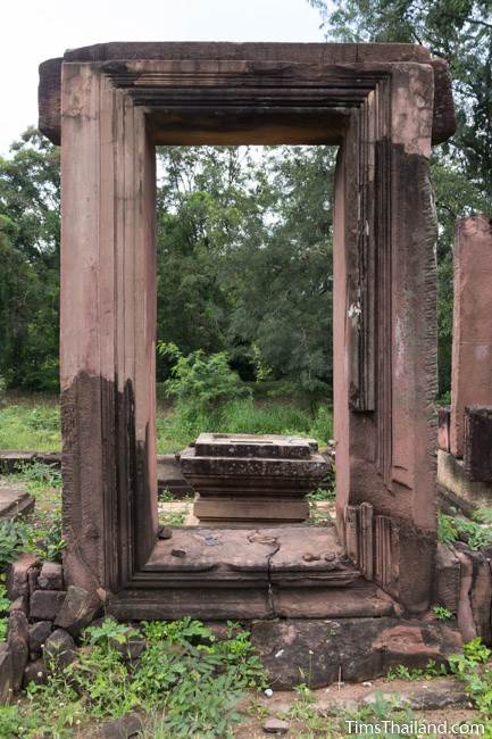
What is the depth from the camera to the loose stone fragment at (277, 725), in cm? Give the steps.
Edges: (263, 724), (289, 729)
Actual span across the view ~ 10.0 cm
Apparent span = sqrt((289 - 263)**2 + (729 - 724)**2) = 26 px
Focal length ~ 570 px
Depth = focal length * actual span / apparent span = 570 * 10.0 / 26 = 219.2 cm
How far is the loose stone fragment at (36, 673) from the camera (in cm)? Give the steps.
Edges: (37, 659), (37, 684)
Actual span across the view ~ 10.4 cm
Apparent span = 684 - 659 = 25 px
Depth = focal length * actual span / apparent span = 570 * 10.4 / 25 = 237.1 cm
